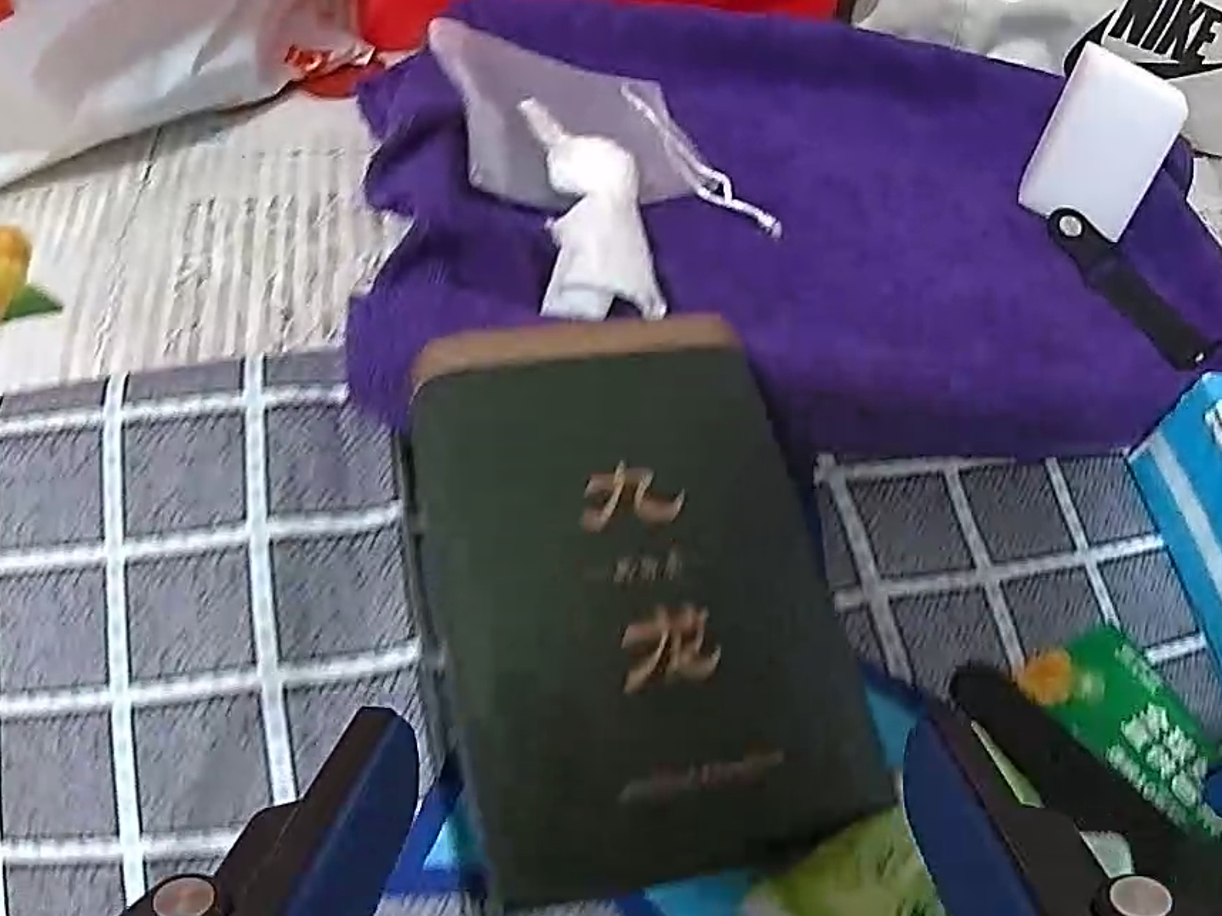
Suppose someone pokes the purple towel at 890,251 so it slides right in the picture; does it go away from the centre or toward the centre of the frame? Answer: Away from the centre.
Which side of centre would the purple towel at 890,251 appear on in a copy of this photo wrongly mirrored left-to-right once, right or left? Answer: Left.
